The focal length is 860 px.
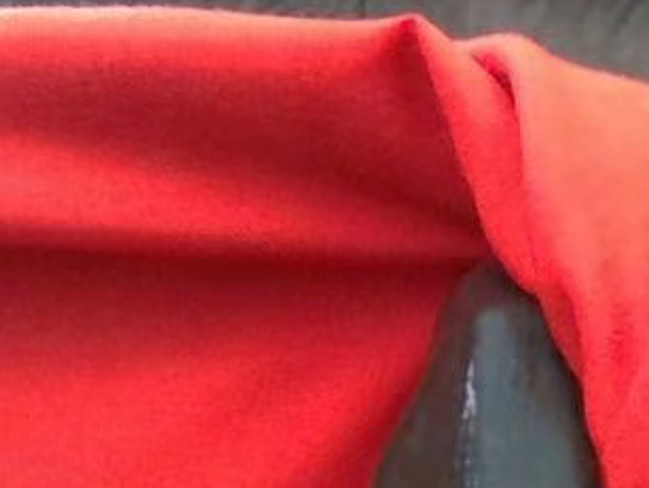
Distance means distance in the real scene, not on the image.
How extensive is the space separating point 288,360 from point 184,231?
0.02 m

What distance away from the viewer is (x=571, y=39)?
0.61 meters

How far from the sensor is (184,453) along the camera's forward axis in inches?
4.00

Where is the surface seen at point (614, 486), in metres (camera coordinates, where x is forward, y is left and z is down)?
(0.053, -0.019, 0.016)

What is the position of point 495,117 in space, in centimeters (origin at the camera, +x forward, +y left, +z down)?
(7.5, -1.5, -1.1)

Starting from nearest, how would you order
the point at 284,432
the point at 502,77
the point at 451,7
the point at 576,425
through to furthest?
the point at 576,425, the point at 502,77, the point at 284,432, the point at 451,7

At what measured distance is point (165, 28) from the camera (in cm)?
8.8

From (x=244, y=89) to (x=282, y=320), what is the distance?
0.03 meters

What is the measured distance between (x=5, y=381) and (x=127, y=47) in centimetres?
4.8

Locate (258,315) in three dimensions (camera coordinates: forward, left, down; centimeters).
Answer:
(10.1, 0.7, 0.8)

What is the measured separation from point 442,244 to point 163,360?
37mm

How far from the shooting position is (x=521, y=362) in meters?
0.06

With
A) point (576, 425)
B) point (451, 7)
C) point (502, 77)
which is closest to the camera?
point (576, 425)

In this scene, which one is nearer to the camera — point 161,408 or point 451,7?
point 161,408

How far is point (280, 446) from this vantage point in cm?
9.8

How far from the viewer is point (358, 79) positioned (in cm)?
8.3

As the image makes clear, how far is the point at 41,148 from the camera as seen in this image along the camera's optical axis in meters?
0.10

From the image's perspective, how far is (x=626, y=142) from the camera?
0.225 ft

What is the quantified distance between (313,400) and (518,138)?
0.04 metres

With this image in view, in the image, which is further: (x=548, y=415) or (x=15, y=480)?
(x=15, y=480)

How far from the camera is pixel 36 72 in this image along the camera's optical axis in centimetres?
9.3

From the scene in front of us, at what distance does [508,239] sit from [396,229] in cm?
2.1

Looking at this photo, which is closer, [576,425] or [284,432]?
[576,425]
